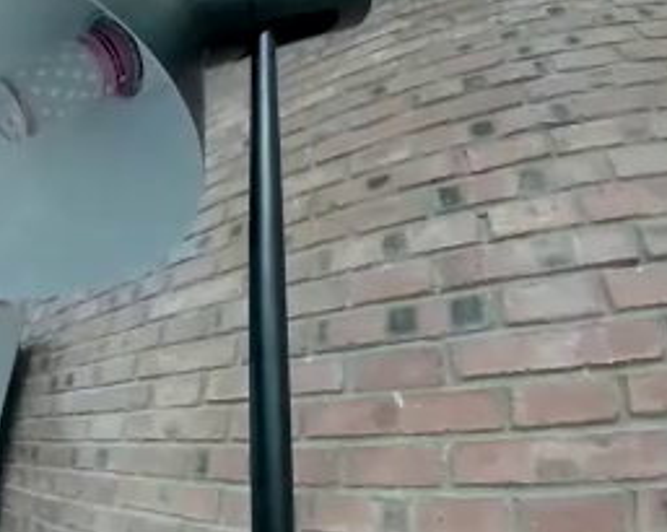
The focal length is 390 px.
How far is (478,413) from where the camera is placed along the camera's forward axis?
38.7 centimetres

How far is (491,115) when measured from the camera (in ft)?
1.973

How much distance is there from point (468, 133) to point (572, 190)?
7.13 inches

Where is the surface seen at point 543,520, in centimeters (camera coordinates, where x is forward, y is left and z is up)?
(30.6, -21.2, -22.8)

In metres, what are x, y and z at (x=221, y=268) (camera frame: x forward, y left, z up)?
(0.676, 0.193, 0.000)

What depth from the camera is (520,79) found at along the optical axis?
619 millimetres

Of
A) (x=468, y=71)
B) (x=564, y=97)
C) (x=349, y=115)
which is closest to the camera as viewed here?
(x=564, y=97)

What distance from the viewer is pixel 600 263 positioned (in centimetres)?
42.1

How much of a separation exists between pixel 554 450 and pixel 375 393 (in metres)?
0.205

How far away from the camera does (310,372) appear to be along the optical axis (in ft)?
1.631

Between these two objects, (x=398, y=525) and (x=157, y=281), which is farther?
(x=157, y=281)

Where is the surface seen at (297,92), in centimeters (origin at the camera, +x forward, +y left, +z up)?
(86.4, 7.2, 38.0)

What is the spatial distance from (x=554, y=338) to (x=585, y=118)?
341 millimetres

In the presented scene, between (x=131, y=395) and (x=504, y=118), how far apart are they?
762 millimetres

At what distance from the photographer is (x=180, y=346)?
2.045 feet

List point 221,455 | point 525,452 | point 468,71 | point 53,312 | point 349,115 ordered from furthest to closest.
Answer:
point 53,312
point 349,115
point 468,71
point 221,455
point 525,452

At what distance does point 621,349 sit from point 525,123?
0.351 m

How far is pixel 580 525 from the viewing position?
0.952 feet

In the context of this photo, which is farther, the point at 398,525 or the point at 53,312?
the point at 53,312

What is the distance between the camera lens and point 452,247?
510 mm

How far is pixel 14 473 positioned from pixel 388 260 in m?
0.982

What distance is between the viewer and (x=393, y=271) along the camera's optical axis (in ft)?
1.727

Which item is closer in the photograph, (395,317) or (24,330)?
(395,317)
